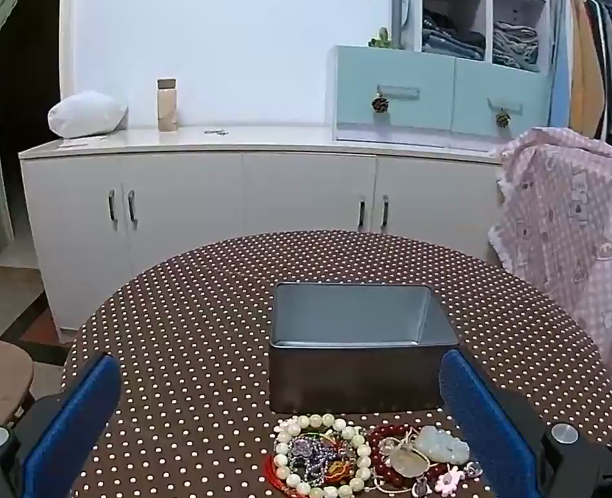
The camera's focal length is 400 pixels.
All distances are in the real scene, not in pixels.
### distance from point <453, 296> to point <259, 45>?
1256 mm

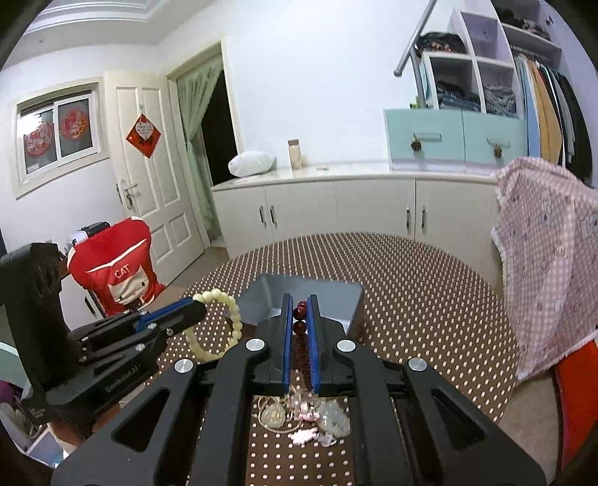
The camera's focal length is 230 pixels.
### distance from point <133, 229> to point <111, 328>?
958 mm

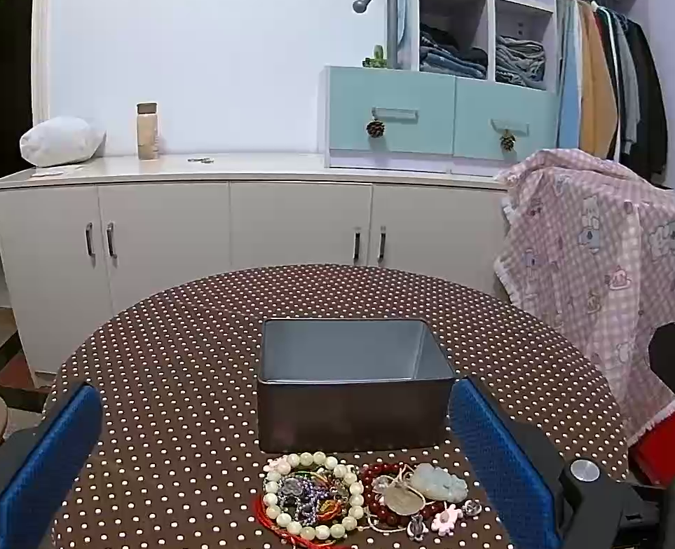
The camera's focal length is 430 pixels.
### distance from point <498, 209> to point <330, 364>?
1016 mm

